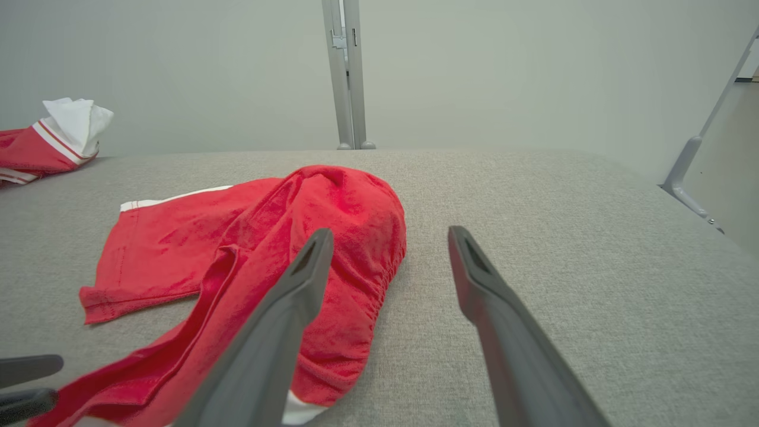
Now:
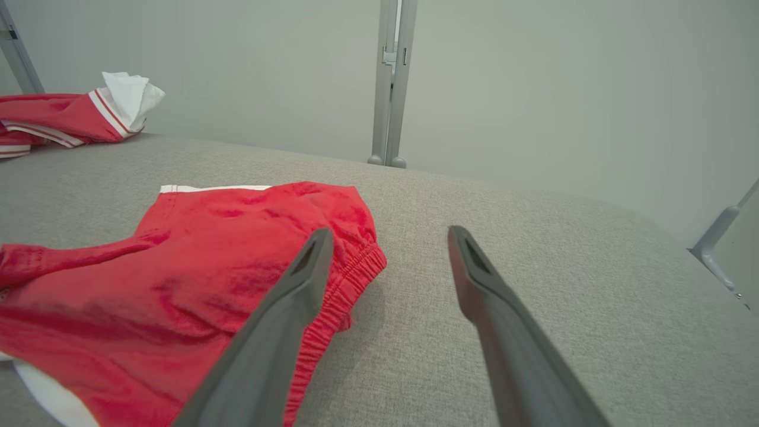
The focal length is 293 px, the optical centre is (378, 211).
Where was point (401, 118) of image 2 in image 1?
[362, 101]
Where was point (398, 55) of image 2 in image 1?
[348, 39]
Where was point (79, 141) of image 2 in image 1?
[32, 176]
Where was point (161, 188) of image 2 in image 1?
[121, 207]
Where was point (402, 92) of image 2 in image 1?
[359, 75]
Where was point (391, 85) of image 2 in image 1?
[347, 72]
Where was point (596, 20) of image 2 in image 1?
out of view
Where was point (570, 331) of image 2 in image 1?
[542, 272]
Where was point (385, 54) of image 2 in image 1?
[334, 39]
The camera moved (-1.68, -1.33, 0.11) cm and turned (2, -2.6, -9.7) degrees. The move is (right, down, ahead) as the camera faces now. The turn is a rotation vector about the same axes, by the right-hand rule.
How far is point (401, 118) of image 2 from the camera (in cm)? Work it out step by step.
Same point in image 1: (362, 101)
Lens distortion: small
Without the rotation = (362, 101) rotated by (-2, 2.6, 9.7) degrees = (393, 112)
Disparity in x = 393 - 401 = -8 px, too small to triangulate
Depth by eye ≈ 69.2 cm
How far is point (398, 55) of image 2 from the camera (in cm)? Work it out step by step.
Same point in image 1: (348, 39)
Lens distortion: small
Without the rotation = (348, 39) rotated by (-2, 2.6, 9.7) degrees = (390, 51)
Disparity in x = 390 - 398 = -8 px, too small to triangulate
Depth by eye ≈ 63.5 cm
